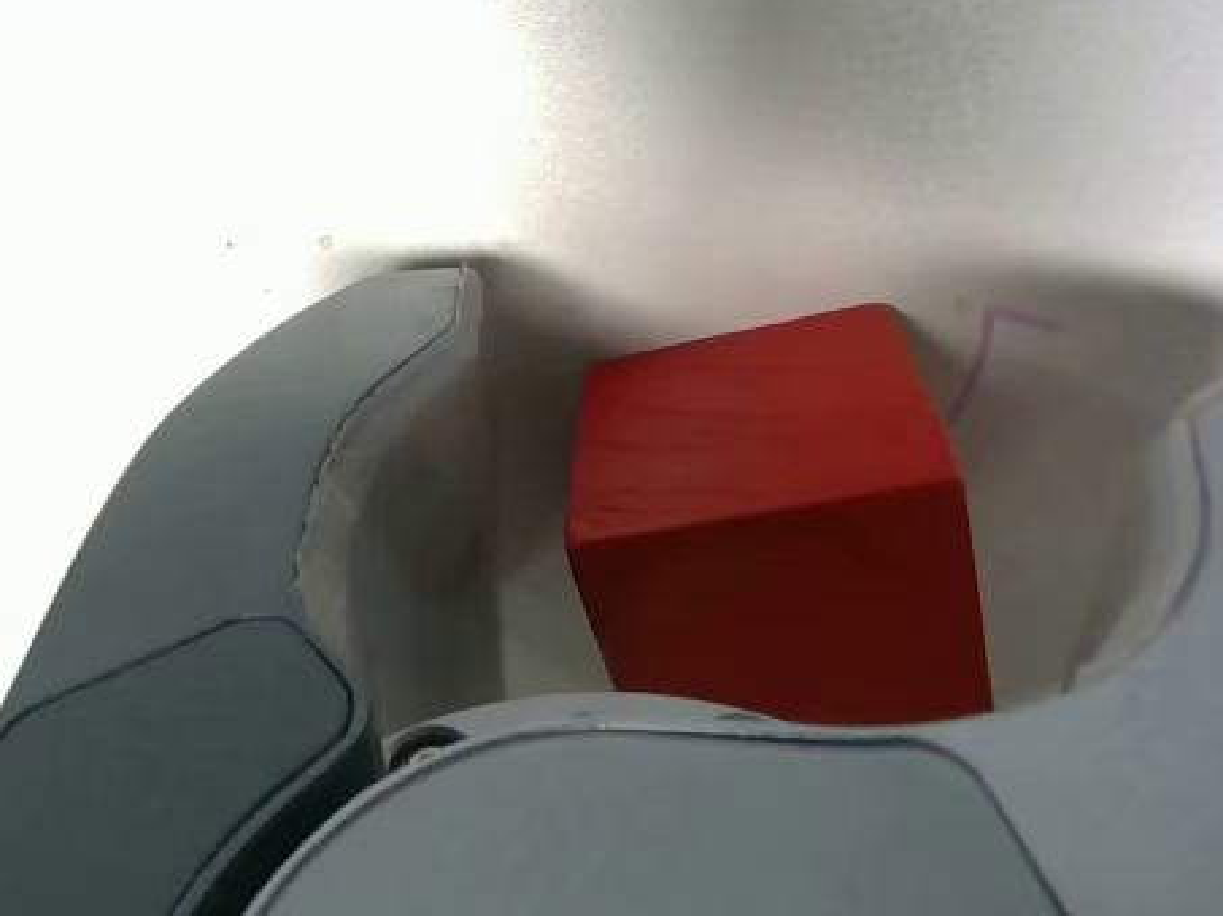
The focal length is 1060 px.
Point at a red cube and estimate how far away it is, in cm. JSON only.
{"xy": [765, 525], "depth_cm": 10.7}
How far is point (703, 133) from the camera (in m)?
0.125
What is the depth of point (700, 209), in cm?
13.0
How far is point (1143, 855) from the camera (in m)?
0.053
